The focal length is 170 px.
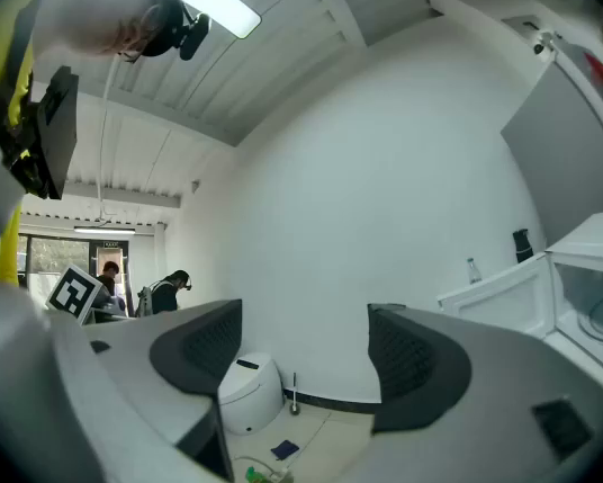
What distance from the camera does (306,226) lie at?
1245mm

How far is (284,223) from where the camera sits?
4.492 ft

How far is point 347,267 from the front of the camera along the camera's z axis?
106.7cm

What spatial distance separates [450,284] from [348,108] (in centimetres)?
134.2

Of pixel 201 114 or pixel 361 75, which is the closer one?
pixel 361 75

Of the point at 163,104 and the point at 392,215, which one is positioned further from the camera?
the point at 163,104

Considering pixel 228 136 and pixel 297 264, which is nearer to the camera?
pixel 297 264

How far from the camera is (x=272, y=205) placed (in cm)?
144.7

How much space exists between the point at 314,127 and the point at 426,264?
1.266 meters

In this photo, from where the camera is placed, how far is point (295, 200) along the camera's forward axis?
1.307 m

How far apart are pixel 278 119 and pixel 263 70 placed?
512 millimetres

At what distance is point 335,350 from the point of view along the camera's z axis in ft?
3.583

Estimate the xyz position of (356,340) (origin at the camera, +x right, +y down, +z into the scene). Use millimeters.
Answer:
(351, 654, 1019)

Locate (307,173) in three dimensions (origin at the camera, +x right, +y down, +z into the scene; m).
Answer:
(0.047, -0.518, 1.238)

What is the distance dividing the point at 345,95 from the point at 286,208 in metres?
1.047

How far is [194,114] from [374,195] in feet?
6.637

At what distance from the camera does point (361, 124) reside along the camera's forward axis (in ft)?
3.204

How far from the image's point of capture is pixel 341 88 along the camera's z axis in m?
1.043

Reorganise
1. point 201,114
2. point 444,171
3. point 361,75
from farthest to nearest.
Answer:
point 201,114
point 361,75
point 444,171

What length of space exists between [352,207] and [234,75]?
1630 mm

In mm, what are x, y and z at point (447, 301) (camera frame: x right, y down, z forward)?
(398, 175, 376)

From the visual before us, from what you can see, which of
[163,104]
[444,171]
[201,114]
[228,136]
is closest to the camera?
[444,171]

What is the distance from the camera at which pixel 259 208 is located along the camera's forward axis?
1552 millimetres
